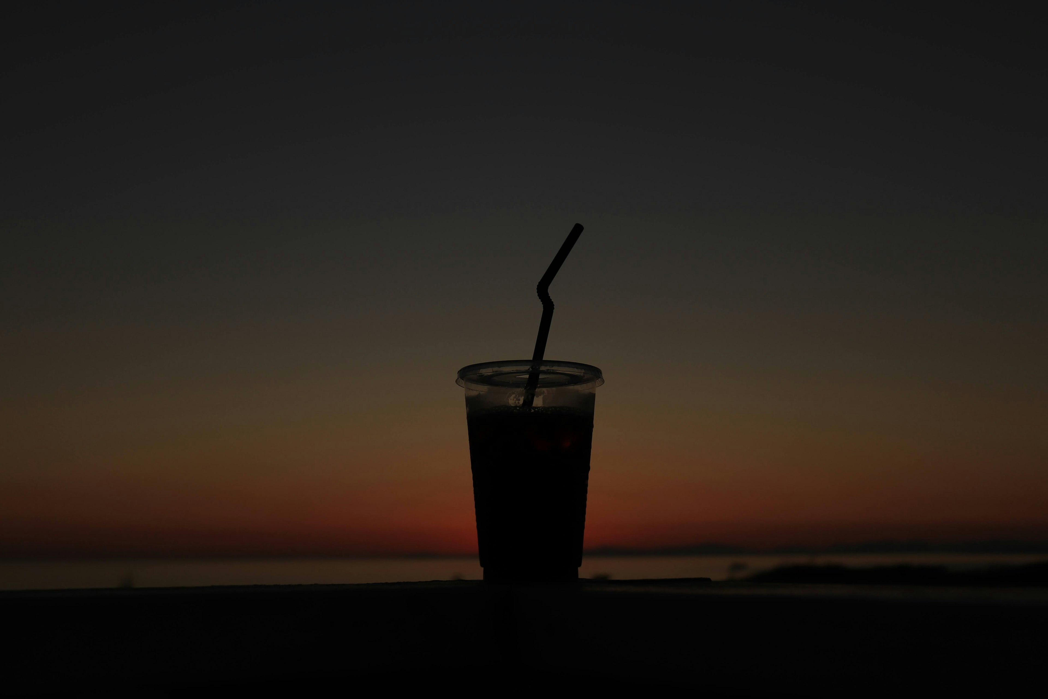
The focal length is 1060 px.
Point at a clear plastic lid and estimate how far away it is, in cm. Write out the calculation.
Pixel: (522, 371)
Edges: (458, 375), (603, 375)
Span in the image = 603 - 458 = 145 px
Physical span ≈ 9.6 cm
Depth = focal length × physical span / span in the image = 1060 × 9.6 / 145 = 70.2 cm
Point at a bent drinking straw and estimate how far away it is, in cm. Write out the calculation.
Pixel: (548, 311)
Edges: (525, 406), (575, 223)
Span in the image = √((575 - 525)² + (406 - 223)²) = 190 px
Physical span ≈ 12.8 cm
Depth = focal length × physical span / span in the image = 1060 × 12.8 / 190 = 71.4 cm
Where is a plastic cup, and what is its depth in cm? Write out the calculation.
Pixel: (530, 466)
Edges: (528, 360), (530, 580)
Span in the image = √((530 - 528)² + (580 - 360)²) = 220 px
Physical span ≈ 14.3 cm
Depth = focal length × physical span / span in the image = 1060 × 14.3 / 220 = 68.9 cm
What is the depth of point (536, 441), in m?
0.688
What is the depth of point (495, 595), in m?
0.549
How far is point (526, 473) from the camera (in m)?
0.684
